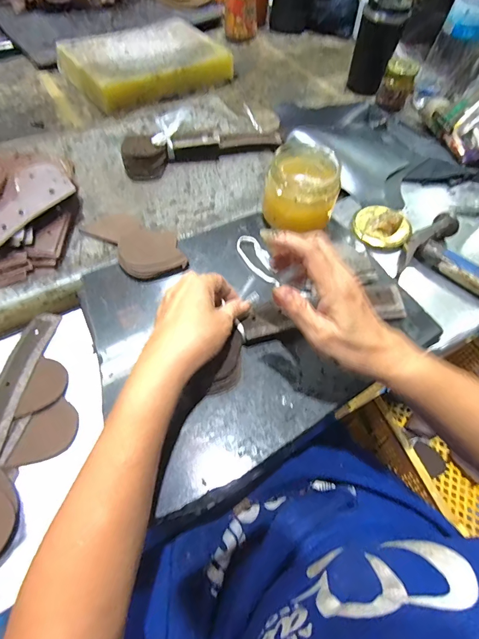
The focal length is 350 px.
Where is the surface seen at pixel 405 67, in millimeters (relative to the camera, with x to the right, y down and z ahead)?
(308, -468, 649)

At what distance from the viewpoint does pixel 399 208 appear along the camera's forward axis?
0.537m

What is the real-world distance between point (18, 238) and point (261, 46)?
795mm

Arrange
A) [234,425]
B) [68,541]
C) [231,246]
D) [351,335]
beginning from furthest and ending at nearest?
[231,246]
[234,425]
[351,335]
[68,541]

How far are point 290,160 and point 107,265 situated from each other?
0.823ft

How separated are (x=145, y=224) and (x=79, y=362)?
0.190m

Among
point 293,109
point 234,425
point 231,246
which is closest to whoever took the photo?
point 234,425

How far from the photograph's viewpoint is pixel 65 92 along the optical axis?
0.680 m

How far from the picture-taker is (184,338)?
0.266 metres

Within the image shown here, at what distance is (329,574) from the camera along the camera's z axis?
237 millimetres

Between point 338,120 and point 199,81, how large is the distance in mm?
309

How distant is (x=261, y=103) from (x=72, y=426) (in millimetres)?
689

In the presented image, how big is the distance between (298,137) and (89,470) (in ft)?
1.871

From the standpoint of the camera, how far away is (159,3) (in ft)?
2.861

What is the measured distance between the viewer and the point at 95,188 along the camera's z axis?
48.3 cm

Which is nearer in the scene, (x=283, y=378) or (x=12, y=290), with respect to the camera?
(x=283, y=378)

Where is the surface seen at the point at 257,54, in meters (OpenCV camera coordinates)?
(0.042, -0.621, 0.822)

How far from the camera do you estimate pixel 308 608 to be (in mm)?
203

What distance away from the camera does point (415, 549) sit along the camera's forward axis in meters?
0.221

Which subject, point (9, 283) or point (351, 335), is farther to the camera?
point (9, 283)

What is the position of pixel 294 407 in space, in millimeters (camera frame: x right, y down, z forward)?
(52, 83, 328)

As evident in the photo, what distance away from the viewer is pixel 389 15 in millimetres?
640

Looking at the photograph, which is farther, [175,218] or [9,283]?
[175,218]
